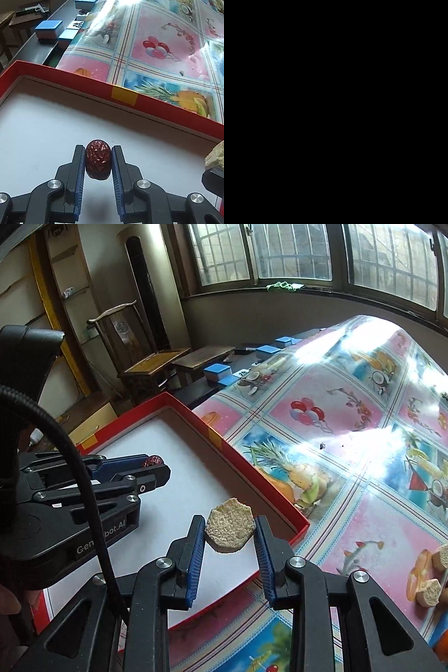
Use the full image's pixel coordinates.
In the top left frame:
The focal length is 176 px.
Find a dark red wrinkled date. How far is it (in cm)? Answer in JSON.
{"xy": [97, 158], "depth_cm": 11.1}
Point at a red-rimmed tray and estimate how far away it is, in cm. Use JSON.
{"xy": [173, 110], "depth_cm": 15.2}
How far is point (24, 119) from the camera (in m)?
0.174
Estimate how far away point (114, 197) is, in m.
0.132
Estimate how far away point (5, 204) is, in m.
0.062
